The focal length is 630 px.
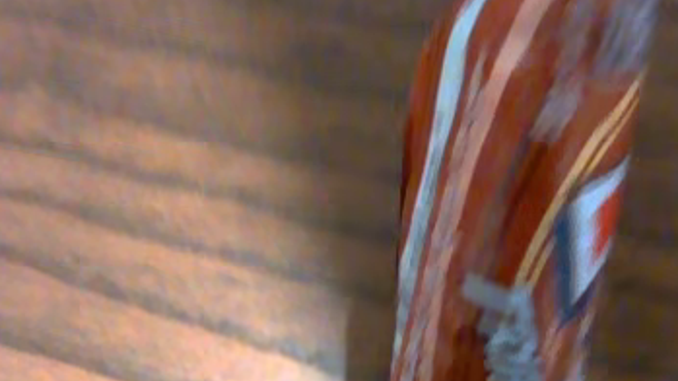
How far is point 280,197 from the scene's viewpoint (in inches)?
4.31

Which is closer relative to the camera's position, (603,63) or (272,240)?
(603,63)

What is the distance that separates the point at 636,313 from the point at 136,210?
0.286ft

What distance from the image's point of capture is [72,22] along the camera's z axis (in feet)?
0.395

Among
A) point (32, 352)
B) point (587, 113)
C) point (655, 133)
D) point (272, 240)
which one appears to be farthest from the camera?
point (32, 352)

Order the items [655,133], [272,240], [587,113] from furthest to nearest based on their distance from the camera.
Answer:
[272,240], [655,133], [587,113]

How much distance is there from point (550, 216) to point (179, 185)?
0.243ft

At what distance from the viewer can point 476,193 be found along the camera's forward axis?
0.199 feet

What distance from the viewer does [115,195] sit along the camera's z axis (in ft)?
0.396

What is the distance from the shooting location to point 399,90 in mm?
101

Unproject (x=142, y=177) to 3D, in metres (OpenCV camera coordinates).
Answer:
(-0.034, -0.002, 0.118)

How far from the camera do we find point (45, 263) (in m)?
0.127

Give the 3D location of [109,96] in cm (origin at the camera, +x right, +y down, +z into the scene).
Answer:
(-3.9, -1.6, 11.9)

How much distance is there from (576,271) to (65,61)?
98 mm

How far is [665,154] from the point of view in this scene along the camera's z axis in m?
0.087

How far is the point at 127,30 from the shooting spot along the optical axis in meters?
0.117

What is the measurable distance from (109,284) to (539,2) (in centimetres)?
9.4

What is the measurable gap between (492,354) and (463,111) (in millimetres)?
25

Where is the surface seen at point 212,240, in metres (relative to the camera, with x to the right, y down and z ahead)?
(-0.021, 0.009, 0.115)

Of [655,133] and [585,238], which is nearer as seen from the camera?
[585,238]

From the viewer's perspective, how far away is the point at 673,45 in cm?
8.6

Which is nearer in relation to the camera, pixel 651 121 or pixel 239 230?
pixel 651 121
